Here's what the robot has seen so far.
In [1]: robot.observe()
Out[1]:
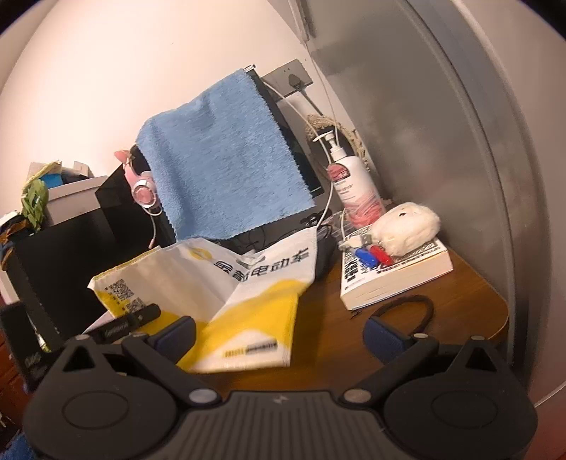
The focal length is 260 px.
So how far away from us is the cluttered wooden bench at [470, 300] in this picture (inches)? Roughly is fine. 7 inches
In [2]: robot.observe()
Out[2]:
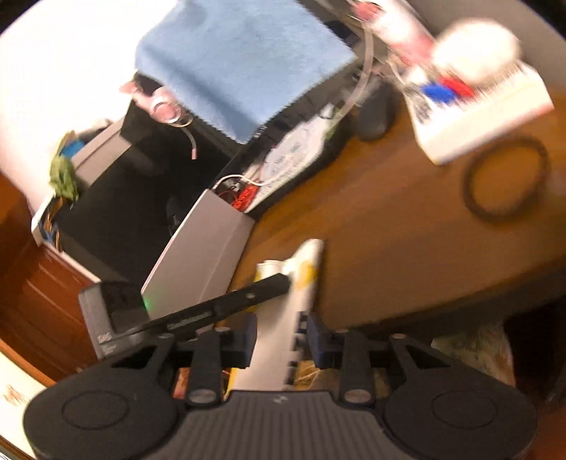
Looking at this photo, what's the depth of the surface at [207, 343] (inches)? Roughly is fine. 3 inches
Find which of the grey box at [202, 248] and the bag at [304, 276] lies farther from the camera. the grey box
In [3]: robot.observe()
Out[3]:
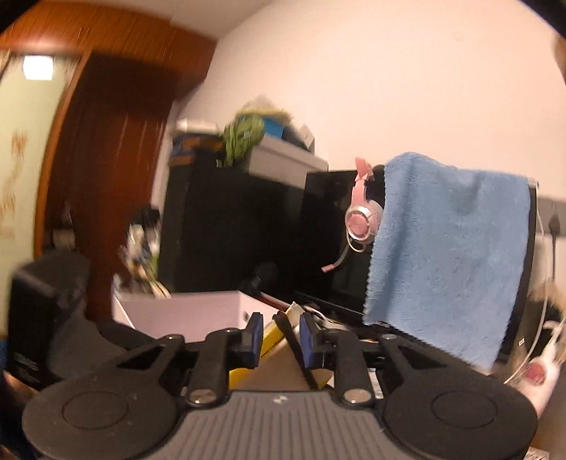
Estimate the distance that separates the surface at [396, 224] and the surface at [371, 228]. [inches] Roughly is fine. 2 inches
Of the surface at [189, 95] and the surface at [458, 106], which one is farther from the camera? the surface at [189, 95]
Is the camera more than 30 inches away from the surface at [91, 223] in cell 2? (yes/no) no
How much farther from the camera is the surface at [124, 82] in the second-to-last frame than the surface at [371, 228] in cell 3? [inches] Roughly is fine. 3 inches
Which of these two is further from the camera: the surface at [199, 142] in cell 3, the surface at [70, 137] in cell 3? the surface at [70, 137] in cell 3
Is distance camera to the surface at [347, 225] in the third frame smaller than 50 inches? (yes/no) yes
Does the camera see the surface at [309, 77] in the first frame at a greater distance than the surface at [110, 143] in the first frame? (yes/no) no
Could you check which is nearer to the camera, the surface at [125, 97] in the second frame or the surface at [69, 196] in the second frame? the surface at [69, 196] in the second frame
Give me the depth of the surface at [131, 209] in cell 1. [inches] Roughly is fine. 25 inches
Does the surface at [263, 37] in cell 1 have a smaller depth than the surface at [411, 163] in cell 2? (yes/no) no
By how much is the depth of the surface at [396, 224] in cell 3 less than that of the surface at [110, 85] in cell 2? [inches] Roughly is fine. 5 inches
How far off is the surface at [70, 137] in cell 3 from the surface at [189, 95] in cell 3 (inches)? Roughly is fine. 45 inches
